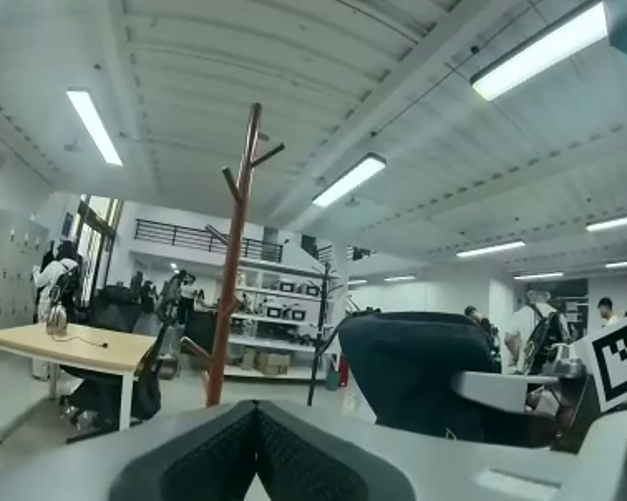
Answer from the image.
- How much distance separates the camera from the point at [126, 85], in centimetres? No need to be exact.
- I'd say 144 cm.
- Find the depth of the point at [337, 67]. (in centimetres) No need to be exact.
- It's 164 cm away.
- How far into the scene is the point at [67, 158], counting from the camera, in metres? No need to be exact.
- Depth: 2.33 m.
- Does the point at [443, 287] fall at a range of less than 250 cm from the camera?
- No
